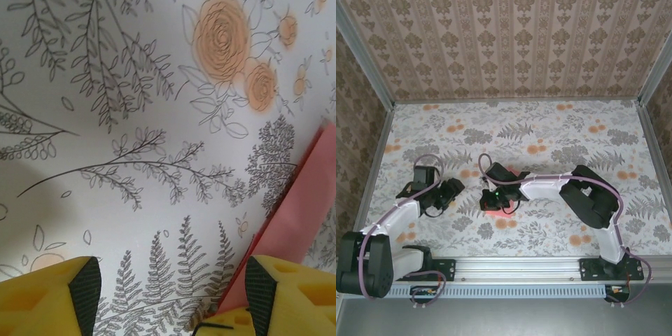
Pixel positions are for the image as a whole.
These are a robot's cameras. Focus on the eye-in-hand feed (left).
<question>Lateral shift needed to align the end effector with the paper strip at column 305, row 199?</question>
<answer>Something like 11.0 centimetres to the right.</answer>
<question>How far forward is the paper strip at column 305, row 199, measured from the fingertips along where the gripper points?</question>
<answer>Close to 11.8 centimetres.</answer>
